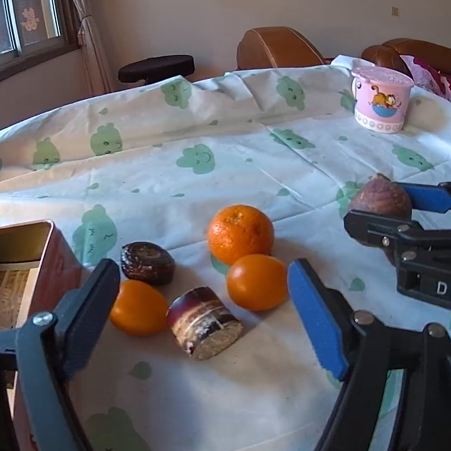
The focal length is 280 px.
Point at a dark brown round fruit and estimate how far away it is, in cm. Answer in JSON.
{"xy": [149, 263], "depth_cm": 17.1}
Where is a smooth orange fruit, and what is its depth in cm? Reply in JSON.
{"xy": [239, 231], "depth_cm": 17.6}
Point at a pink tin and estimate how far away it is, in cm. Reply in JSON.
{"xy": [382, 90], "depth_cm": 30.7}
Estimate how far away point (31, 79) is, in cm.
138.8
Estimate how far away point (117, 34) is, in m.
2.114
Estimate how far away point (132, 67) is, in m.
1.948
